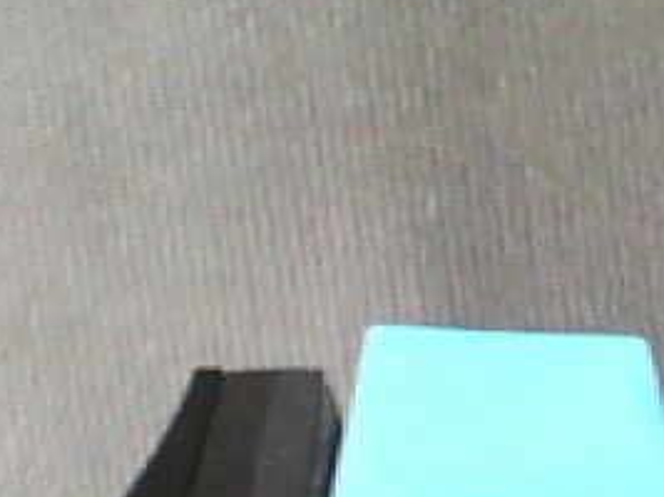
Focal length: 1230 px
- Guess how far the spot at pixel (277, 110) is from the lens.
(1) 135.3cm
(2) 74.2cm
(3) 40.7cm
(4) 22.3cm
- 4
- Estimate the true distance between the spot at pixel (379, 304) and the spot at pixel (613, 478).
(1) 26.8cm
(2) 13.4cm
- 2
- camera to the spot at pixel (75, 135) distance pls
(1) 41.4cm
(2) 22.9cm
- 2
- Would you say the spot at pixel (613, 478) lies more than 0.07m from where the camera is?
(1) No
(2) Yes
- 2
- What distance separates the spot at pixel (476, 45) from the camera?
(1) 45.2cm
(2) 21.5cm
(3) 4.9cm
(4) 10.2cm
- 2
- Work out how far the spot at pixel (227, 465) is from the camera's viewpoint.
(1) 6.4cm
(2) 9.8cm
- 2
